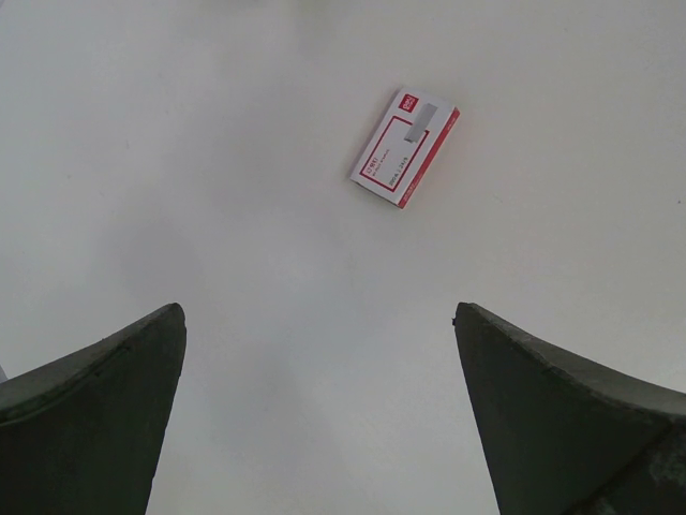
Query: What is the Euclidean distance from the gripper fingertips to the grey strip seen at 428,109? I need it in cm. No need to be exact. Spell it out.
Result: nineteen centimetres
